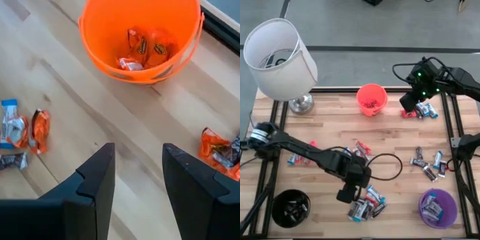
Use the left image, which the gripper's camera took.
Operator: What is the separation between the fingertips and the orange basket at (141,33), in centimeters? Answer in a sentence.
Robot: The distance separating the orange basket at (141,33) from the fingertips is 30.1 cm.
